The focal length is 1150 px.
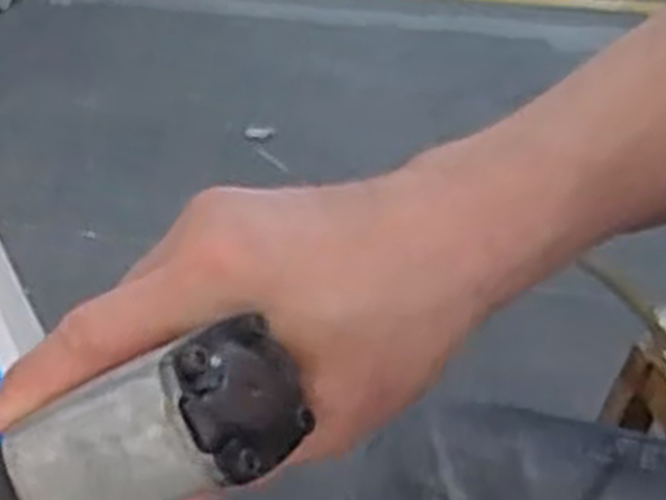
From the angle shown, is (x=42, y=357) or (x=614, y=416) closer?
(x=42, y=357)

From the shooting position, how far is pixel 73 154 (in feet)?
8.427

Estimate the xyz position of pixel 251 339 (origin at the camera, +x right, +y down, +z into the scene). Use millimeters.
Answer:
(-24, 26, 338)

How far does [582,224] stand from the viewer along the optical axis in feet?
1.278

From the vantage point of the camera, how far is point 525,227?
1.254 feet

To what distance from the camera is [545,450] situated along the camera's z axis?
71.2cm

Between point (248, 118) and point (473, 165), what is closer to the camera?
point (473, 165)

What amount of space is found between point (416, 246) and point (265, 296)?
0.173ft

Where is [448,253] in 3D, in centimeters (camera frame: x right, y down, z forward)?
(3.6, 0.1, 37.4)

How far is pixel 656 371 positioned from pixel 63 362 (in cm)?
78.1

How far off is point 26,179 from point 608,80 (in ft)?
7.146

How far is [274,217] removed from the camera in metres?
0.379

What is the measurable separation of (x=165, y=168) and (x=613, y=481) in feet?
6.622

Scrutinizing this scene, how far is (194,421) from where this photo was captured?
0.317 meters

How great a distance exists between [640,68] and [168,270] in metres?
0.184

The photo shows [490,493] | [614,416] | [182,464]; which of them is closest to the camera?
[182,464]

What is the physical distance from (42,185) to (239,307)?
217.1 centimetres

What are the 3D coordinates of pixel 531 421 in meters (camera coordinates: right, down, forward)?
(0.118, 0.103, 0.726)

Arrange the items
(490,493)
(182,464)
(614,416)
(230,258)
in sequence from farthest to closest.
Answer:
(614,416) → (490,493) → (230,258) → (182,464)

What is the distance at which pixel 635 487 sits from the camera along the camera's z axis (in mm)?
659

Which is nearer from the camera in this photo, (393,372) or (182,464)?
(182,464)

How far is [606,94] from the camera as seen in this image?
412 mm

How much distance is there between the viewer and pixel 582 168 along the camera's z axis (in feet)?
1.279
